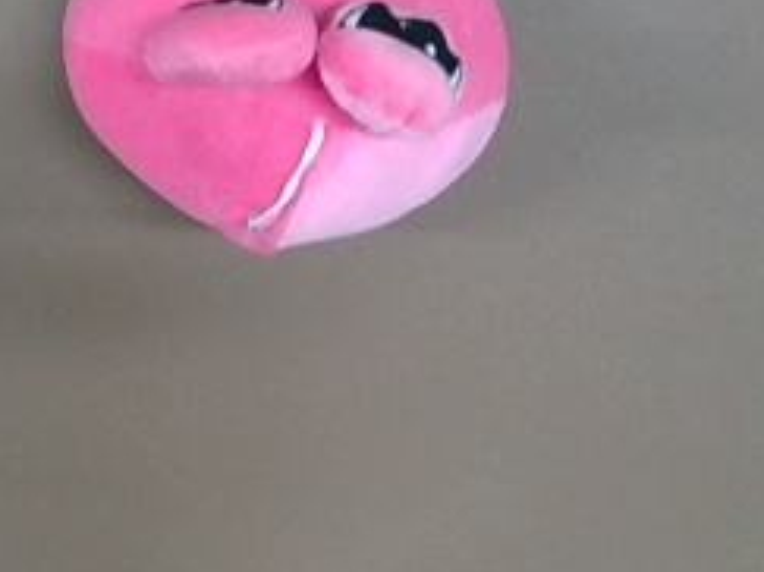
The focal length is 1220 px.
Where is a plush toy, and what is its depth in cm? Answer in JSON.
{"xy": [281, 42], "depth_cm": 42.0}
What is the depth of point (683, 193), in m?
0.605
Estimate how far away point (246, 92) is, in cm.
46.1
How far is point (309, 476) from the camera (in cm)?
64.7
